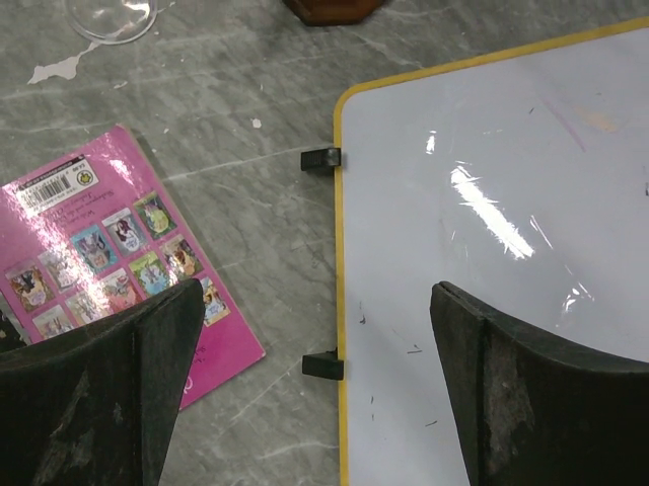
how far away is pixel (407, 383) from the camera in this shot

Maybe 25.8 centimetres.

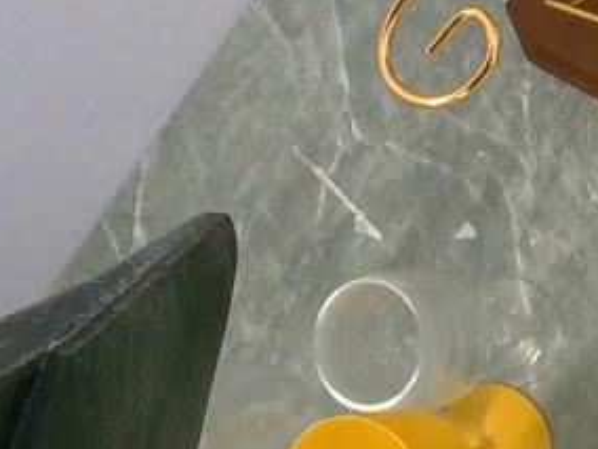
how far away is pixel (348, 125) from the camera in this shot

Maybe 60.6 centimetres.

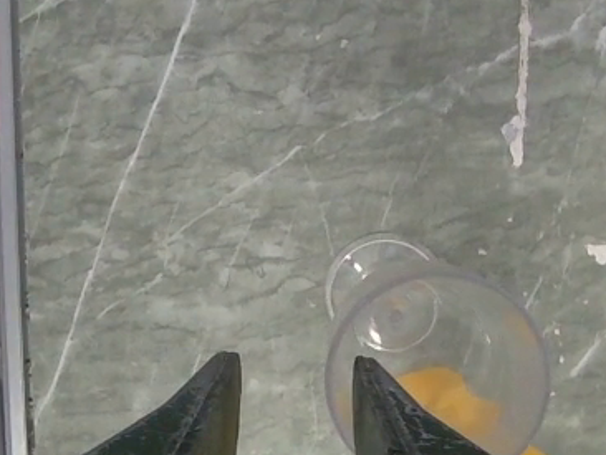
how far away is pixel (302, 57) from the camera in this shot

Maybe 36.4 centimetres.

